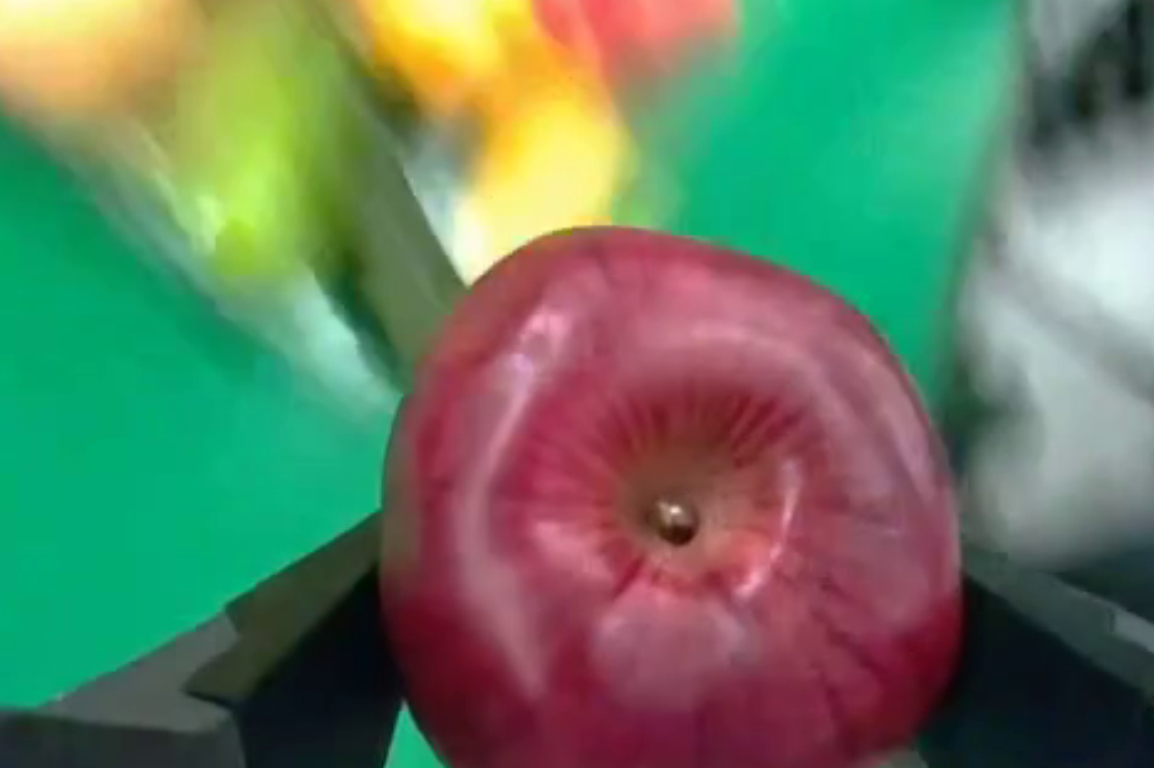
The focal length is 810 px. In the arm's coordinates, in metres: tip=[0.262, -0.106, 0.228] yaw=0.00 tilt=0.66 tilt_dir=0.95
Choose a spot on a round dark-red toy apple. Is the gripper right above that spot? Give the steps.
Round dark-red toy apple: at (672, 528)
Going straight down, the gripper lands at: (651, 550)
Gap right in the image: about -0.014 m (measured parallel to the ground, though from here the point appears right of the landing spot)
Gap up in the image: about 0.002 m
Image right, in the arm's axes = (cos(yaw), sin(yaw)) = (cos(0.00), sin(0.00)) = (1.000, 0.000)
Image up, in the arm's axes = (-sin(yaw), cos(yaw)) = (0.000, 1.000)
Move = gap right * image right + gap up * image up = -0.014 * (1.000, 0.000) + 0.002 * (0.000, 1.000) = (-0.014, 0.002) m
Target = tip + move = (0.262, -0.106) + (-0.014, 0.002) = (0.248, -0.104) m
Length of the move = sqrt((-0.014)^2 + 0.002^2) = 0.014 m
Lined up (within 0.02 m)? 0.014 < 0.02, so yes
